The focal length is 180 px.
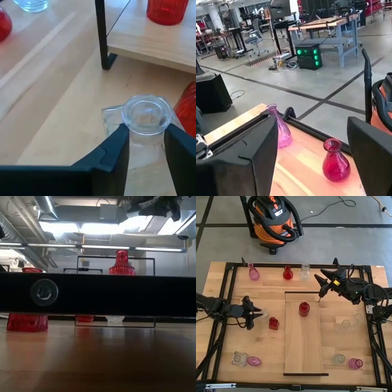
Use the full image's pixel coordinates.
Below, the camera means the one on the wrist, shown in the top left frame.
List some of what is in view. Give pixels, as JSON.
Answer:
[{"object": "clear vase", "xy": [145, 118]}]

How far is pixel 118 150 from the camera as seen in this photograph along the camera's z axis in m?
0.07

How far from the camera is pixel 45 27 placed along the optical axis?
34.6cm

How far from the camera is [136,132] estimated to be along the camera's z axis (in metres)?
0.10

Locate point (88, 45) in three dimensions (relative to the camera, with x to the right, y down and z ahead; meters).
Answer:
(-0.014, -0.090, 0.309)

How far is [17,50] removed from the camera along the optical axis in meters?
0.31

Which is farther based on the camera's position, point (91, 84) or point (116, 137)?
point (91, 84)

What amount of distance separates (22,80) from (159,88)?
0.639 ft

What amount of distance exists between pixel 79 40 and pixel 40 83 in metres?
0.11

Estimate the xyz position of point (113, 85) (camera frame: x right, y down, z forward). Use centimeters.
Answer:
(2.3, -1.8, 25.3)

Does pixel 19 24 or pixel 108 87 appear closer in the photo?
pixel 108 87

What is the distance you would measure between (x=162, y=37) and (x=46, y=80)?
0.18m

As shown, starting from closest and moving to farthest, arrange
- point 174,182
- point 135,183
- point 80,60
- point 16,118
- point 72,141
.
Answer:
point 174,182, point 135,183, point 72,141, point 16,118, point 80,60

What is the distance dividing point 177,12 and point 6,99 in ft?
0.87

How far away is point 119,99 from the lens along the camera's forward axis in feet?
0.78

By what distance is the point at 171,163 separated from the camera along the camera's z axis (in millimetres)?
84

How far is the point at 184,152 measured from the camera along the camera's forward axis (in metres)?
0.07

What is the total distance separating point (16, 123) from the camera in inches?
8.96
